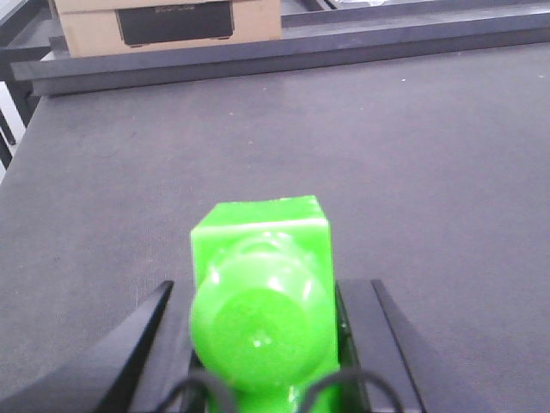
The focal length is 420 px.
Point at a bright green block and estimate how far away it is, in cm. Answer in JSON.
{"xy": [264, 309], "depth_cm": 8.7}
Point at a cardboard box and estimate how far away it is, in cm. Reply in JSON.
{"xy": [100, 27], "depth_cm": 93.2}
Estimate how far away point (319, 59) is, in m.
1.047
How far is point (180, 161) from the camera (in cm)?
76.5
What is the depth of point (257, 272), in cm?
9.1
